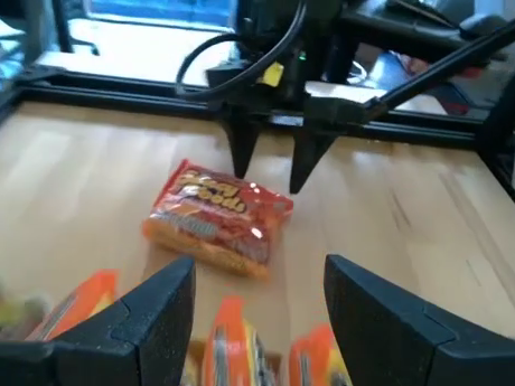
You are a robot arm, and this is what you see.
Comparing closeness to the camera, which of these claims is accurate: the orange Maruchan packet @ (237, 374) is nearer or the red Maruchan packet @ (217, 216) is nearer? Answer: the orange Maruchan packet is nearer
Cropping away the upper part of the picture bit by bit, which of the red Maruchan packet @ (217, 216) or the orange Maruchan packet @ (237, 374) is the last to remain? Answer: the orange Maruchan packet
